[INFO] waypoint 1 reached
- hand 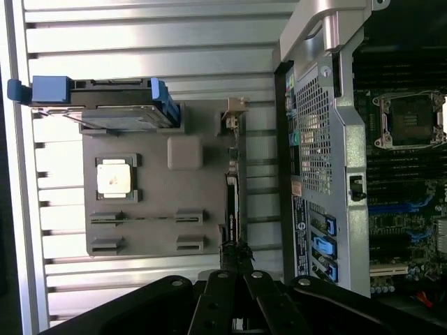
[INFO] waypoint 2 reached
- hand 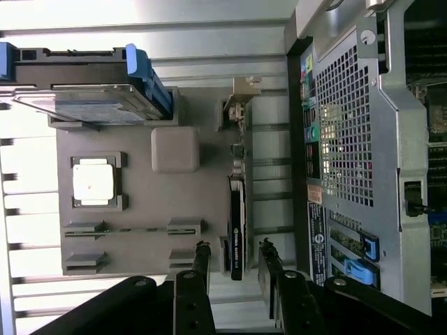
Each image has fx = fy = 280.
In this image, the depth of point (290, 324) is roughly 7 centimetres.
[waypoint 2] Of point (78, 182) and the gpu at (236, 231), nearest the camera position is the gpu at (236, 231).
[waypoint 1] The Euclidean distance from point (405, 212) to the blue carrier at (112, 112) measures 38 centimetres.
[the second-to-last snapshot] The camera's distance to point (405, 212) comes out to 37 centimetres.
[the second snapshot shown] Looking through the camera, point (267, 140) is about 32 centimetres away.
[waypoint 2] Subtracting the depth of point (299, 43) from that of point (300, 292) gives -18 centimetres.
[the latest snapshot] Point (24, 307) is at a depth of 32 centimetres.
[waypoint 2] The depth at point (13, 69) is 15 centimetres.
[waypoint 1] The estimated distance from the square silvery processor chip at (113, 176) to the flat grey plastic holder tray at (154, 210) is 7 centimetres.
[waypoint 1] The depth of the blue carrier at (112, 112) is 23 centimetres.
